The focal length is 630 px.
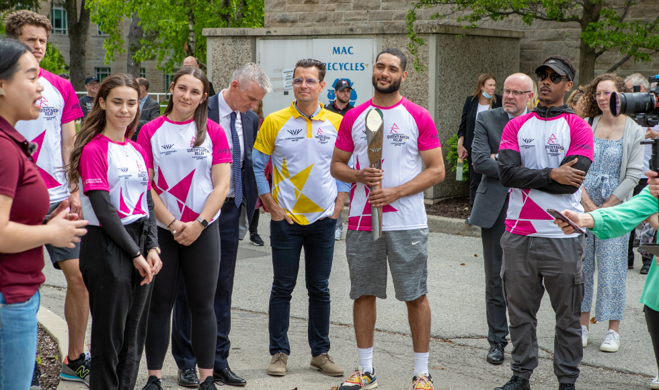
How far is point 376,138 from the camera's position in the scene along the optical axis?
4.08 m

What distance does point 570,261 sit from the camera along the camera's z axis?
4062mm

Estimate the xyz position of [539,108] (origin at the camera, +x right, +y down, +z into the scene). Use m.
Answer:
(1.41, -0.58, 4.25)

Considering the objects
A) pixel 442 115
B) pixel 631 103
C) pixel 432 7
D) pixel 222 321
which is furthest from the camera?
pixel 432 7

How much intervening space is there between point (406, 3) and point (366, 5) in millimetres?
881

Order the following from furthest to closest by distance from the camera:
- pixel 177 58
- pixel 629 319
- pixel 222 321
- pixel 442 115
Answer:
pixel 177 58 > pixel 442 115 > pixel 629 319 > pixel 222 321

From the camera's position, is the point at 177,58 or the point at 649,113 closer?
the point at 649,113

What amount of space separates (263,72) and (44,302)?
3.33m

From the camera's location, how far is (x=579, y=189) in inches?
167

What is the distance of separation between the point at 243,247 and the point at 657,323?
613cm

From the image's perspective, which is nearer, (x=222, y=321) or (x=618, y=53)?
(x=222, y=321)

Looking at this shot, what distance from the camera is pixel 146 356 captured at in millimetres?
4008

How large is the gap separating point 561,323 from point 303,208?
190cm

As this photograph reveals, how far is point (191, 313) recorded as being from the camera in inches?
157

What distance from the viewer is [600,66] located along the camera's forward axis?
11.7 meters

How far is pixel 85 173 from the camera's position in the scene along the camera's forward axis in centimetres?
333

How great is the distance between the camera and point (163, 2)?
1656 centimetres

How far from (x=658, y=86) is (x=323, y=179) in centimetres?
226

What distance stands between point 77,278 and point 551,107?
10.9ft

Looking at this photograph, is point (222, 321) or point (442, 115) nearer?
point (222, 321)

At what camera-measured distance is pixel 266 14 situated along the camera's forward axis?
1448cm

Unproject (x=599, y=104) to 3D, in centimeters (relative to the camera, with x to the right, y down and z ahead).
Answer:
(224, -75, 527)

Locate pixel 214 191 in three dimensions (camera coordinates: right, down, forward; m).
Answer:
(-0.71, -0.02, 3.95)
